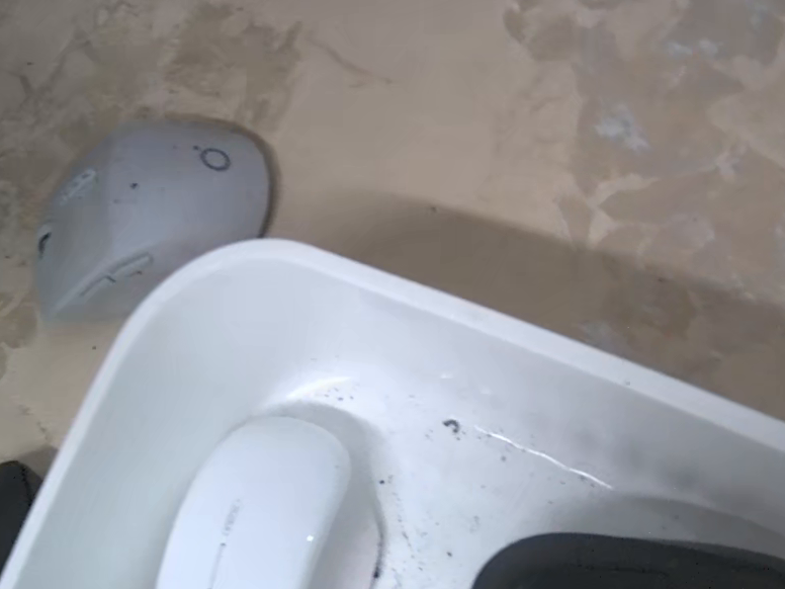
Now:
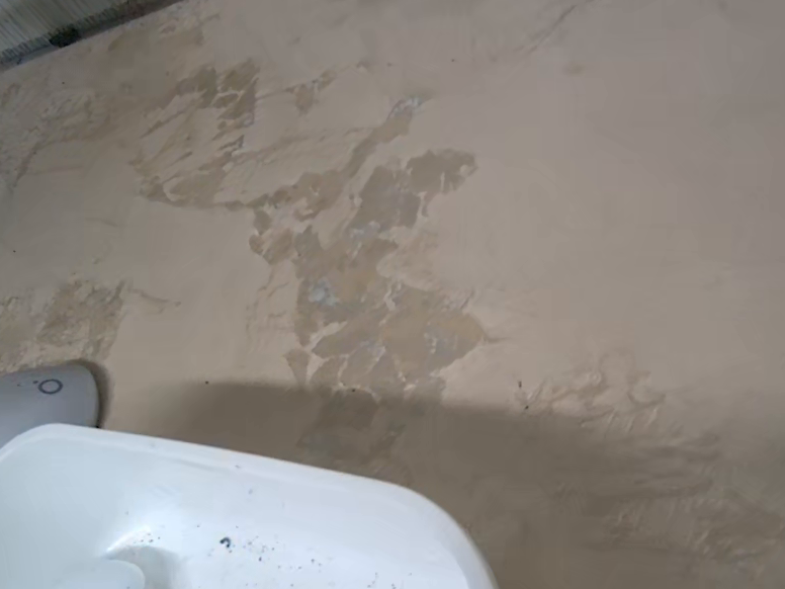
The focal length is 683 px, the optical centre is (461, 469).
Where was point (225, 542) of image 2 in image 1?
[450, 426]
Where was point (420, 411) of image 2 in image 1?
[762, 335]
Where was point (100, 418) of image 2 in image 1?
[265, 213]
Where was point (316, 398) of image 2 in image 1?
[602, 275]
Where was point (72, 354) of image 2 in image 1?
[221, 112]
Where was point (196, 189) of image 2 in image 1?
out of view
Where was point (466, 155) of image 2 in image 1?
out of view
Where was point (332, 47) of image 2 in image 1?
out of view
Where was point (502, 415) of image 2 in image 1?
out of view
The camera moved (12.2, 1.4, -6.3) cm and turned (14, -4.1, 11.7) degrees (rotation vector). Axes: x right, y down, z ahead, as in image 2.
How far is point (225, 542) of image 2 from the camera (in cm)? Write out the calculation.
Same point in image 1: (450, 426)
Lens distortion: small
With the camera's turn undone = (450, 426) rotated by (-14, 4.1, -11.7) degrees = (508, 591)
Shift in x = 508 - 225 = 283 px
Pixels from centre = 508 - 461 = 47 px
Depth = (focal length * move right - pixels from centre * move ahead) / shift = (683 * 12.2 - 47 * (-6.3)) / 283 = (8332.6 - (-296.1)) / 283 = 8628.7 / 283 = 30.5 cm
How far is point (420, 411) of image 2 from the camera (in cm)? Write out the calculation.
Same point in image 1: (762, 335)
Lens distortion: small, but non-square pixels can throw off triangulation
Depth ≈ 27.7 cm
